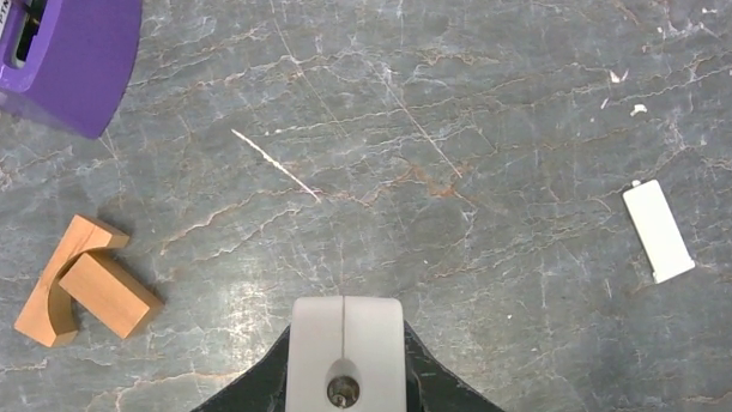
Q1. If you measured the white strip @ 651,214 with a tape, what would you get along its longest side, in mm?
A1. 63

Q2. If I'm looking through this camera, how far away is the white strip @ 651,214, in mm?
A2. 321

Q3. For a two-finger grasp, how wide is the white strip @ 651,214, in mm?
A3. 24

